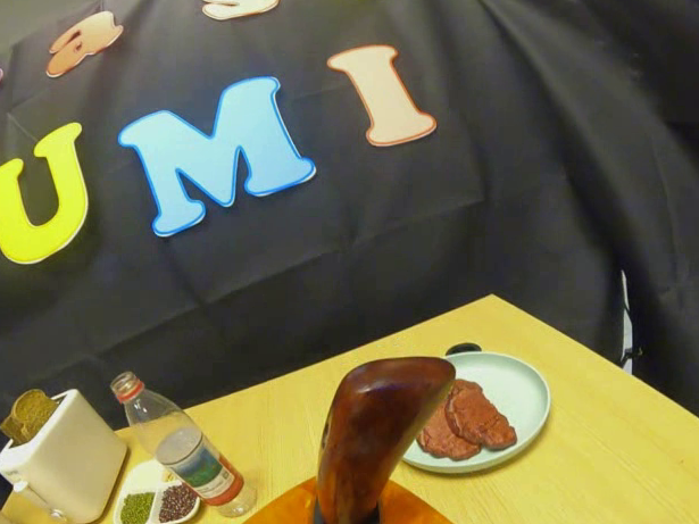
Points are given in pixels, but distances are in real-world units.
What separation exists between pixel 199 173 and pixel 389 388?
0.748 metres

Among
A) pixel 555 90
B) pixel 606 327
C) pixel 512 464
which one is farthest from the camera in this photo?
pixel 606 327

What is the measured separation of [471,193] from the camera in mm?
796

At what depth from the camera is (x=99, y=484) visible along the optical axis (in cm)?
36.7

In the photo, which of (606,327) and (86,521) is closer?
(86,521)

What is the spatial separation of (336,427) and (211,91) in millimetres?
834

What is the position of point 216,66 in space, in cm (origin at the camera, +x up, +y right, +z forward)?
(52.4, -28.9, 68.1)

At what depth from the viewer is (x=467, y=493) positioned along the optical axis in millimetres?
271

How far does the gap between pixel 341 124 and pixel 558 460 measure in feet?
2.515

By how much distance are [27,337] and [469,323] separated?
0.999 meters

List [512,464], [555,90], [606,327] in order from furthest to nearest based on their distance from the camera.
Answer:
[606,327] > [555,90] > [512,464]

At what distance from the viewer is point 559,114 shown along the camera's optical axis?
0.633m

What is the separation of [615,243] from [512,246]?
0.249 metres

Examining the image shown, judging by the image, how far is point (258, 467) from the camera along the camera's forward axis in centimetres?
39.9

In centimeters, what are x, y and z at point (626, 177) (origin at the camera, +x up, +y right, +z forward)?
(22.0, 54.0, 54.9)

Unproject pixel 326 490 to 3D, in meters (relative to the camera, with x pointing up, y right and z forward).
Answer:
(-0.071, -0.006, 0.082)

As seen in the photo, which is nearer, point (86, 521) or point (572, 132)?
point (86, 521)

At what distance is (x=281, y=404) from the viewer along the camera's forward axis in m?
0.545

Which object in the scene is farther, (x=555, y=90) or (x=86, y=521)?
(x=555, y=90)

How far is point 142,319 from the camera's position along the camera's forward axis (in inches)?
27.57

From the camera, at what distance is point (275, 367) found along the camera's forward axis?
778mm

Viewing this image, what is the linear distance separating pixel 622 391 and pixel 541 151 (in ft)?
2.036

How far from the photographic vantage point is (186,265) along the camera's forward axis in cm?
71.5
